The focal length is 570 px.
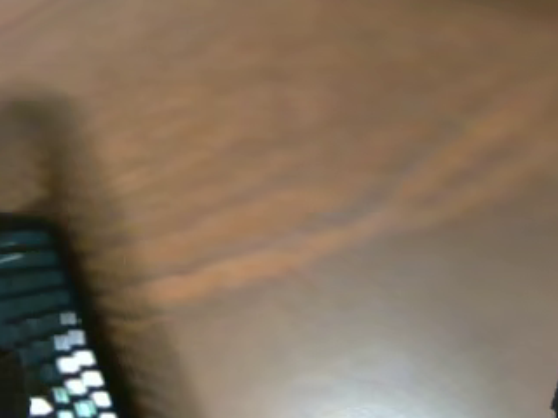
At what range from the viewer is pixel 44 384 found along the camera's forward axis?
0.922ft

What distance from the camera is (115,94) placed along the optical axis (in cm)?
33.9

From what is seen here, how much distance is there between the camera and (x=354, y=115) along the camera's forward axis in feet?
0.97

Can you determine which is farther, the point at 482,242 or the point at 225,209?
the point at 225,209

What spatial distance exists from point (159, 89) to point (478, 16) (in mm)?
179

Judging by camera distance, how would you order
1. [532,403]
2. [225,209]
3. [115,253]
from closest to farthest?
[532,403], [225,209], [115,253]

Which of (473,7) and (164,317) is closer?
(473,7)

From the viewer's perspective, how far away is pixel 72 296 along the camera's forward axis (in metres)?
0.33

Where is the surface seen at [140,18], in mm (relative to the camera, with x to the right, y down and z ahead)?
(-82, -114, 333)

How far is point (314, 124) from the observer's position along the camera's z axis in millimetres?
302

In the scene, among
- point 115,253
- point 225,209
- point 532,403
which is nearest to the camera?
point 532,403

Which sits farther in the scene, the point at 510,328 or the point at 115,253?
the point at 115,253

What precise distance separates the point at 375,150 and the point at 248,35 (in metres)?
0.10

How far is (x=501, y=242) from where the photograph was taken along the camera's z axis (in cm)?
27.5

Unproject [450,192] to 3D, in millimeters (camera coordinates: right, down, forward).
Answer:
(86, -8, 281)

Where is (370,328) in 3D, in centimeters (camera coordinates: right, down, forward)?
(4.8, 6.2, 29.5)

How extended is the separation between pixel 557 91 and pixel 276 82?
141mm

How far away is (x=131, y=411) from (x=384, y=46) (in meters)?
0.25

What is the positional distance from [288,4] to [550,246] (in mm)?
183

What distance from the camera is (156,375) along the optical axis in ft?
1.09

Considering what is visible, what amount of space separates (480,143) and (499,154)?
1.0cm

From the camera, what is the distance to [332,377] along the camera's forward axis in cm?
30.2

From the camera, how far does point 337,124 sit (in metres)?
0.30
